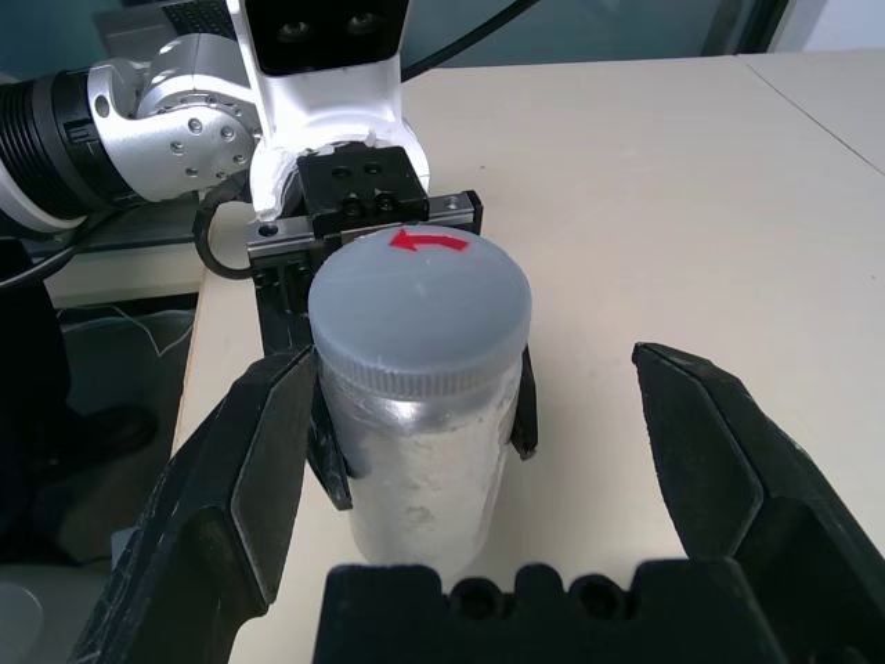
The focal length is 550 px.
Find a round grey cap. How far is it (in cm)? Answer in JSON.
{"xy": [419, 310], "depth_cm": 12.0}
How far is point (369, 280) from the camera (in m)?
0.128
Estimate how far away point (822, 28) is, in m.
1.394
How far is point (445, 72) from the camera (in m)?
0.662
